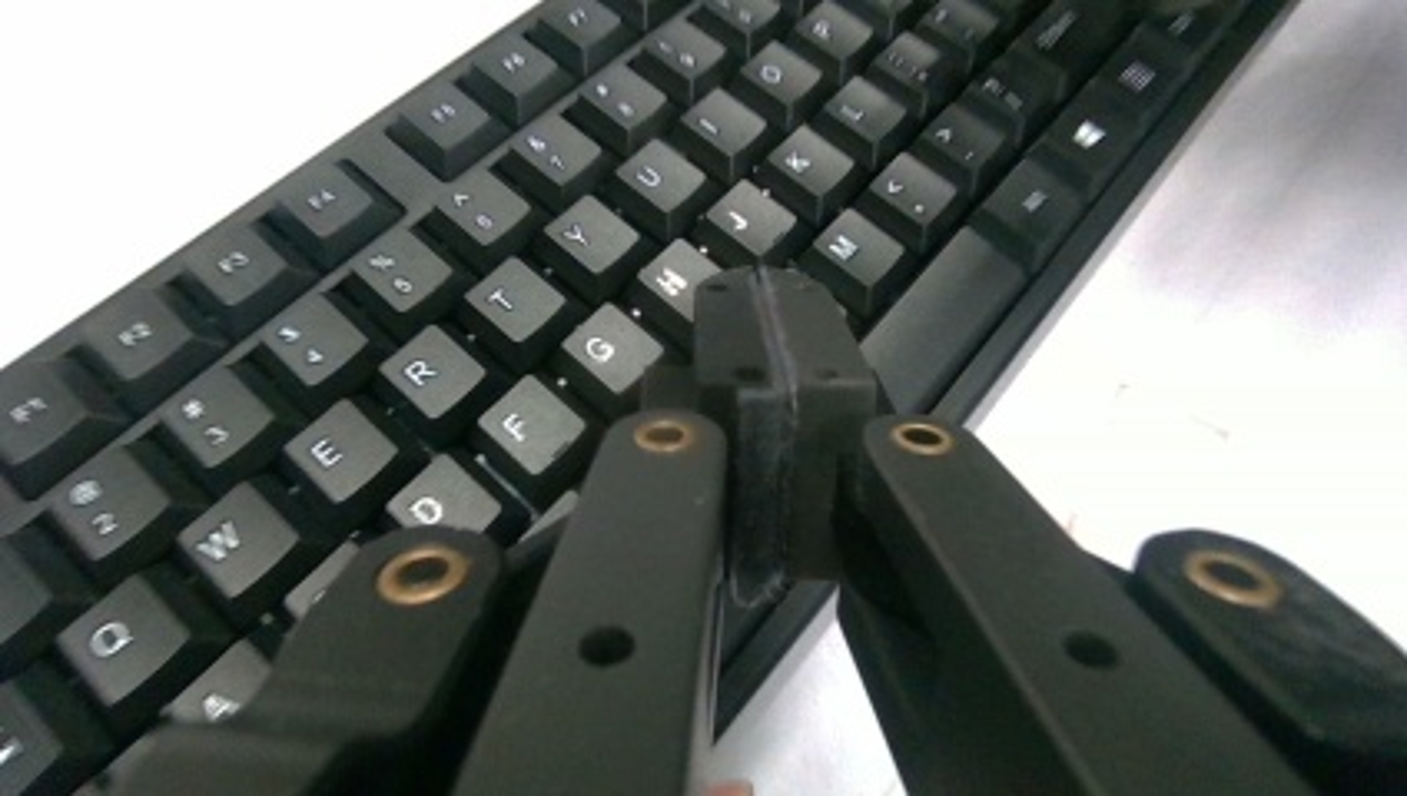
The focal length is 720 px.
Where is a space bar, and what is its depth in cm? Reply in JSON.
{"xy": [924, 339], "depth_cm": 13.2}
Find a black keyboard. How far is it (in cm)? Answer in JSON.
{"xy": [360, 373], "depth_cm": 12.2}
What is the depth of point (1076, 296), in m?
0.159
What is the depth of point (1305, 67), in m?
0.192
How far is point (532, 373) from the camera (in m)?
0.122
